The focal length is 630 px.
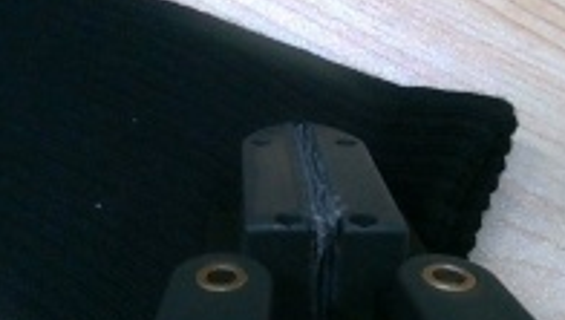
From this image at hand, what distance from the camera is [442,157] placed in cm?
9.6

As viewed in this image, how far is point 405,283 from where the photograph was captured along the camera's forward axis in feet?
0.23

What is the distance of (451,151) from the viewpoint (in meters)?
0.10

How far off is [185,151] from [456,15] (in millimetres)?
66

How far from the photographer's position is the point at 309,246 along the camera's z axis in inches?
2.98

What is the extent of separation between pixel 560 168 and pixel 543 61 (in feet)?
0.07

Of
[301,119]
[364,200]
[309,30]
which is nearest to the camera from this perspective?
[364,200]

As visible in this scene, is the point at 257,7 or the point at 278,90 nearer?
the point at 278,90

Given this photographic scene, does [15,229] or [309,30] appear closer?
[15,229]

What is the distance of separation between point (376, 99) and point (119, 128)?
0.142 ft

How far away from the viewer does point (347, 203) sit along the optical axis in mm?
79

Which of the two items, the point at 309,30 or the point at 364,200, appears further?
the point at 309,30

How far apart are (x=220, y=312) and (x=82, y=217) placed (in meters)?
0.04

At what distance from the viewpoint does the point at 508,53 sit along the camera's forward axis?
0.418ft

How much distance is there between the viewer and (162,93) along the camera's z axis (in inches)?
4.30

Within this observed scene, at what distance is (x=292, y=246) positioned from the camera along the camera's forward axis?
0.248ft

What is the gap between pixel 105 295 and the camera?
0.09 meters

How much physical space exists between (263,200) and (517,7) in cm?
8.1

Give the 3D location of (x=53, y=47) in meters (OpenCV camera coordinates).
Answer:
(-0.045, -0.022, 0.120)

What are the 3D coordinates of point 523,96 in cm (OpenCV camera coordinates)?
(4.6, -1.2, 12.3)

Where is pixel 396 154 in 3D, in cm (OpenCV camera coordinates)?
(1.7, -0.1, 9.9)

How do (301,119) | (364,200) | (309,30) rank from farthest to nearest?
(309,30)
(301,119)
(364,200)

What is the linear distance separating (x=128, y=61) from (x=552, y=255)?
0.08 m
